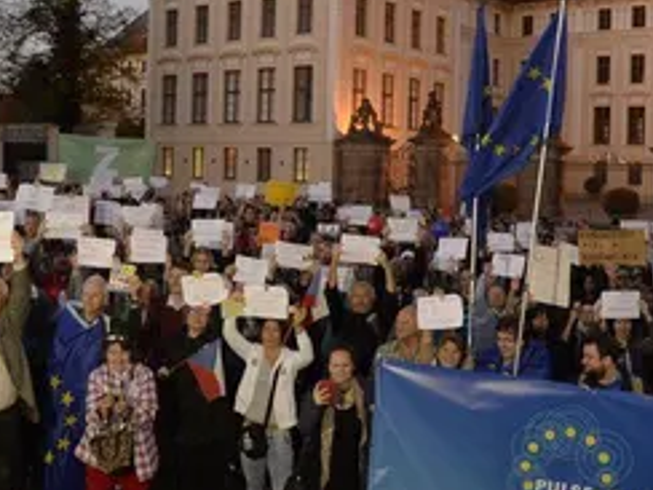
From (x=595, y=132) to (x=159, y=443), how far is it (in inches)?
2041

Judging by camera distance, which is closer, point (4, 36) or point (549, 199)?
point (549, 199)

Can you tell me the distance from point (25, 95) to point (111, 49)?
5.03 m

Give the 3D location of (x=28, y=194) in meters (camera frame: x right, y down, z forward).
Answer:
(-4.67, -0.82, 15.05)

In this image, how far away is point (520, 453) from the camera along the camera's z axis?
19.8 ft

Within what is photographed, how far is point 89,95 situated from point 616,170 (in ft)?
95.0

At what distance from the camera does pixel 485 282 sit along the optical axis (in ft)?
36.0

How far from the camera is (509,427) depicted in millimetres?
6044

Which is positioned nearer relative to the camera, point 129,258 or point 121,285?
point 121,285

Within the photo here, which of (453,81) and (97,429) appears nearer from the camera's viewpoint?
(97,429)

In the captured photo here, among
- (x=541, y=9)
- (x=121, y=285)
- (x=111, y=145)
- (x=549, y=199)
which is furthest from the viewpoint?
(x=541, y=9)

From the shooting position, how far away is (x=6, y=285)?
735cm

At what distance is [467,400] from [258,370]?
1768mm

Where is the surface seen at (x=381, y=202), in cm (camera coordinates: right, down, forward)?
(201, -161, 3467)

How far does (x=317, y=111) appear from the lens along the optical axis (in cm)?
4214

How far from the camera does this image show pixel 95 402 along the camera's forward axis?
668 cm

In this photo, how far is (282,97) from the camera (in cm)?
4327

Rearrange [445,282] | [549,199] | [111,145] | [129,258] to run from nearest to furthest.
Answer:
[129,258] < [445,282] < [111,145] < [549,199]

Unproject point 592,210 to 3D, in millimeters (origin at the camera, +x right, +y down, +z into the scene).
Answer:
(13376, -1790, 47276)

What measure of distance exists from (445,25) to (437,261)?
37033mm

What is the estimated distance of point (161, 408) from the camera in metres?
7.66

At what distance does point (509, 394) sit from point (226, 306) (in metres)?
2.98

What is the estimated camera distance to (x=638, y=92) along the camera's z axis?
53614 mm
